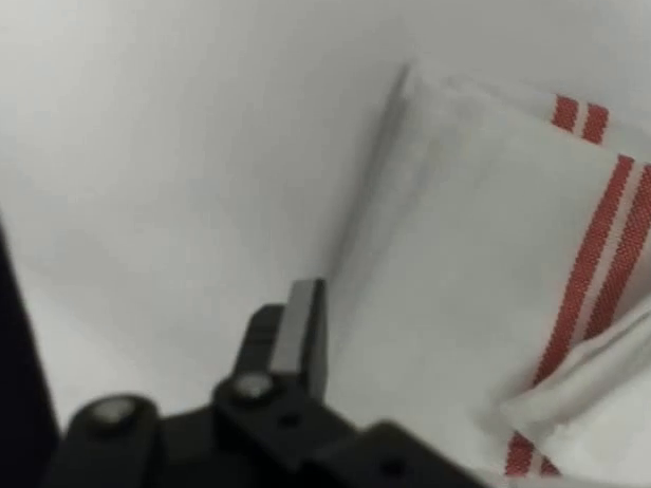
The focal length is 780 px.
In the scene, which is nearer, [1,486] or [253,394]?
[253,394]

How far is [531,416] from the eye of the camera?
0.323m

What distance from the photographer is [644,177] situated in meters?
0.302

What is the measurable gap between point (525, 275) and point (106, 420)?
0.228 metres

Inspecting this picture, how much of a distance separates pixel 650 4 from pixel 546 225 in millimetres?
103

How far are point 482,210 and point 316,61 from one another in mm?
88

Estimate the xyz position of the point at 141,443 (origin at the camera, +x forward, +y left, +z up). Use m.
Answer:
(0.104, 0.024, -0.026)

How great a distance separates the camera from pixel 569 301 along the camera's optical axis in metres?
0.311

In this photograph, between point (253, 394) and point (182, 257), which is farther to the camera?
point (182, 257)

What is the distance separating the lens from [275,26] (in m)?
0.302

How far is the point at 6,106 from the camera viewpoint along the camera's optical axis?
304 mm

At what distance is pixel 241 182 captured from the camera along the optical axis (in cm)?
31.8

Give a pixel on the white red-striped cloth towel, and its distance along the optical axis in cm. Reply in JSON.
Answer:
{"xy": [516, 263], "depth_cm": 30.5}

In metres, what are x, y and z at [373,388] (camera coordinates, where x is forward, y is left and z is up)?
(0.323, -0.020, -0.060)

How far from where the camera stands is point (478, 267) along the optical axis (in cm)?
30.4

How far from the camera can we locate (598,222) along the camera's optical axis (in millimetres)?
303

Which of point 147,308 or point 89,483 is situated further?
point 147,308

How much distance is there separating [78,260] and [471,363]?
0.166 m
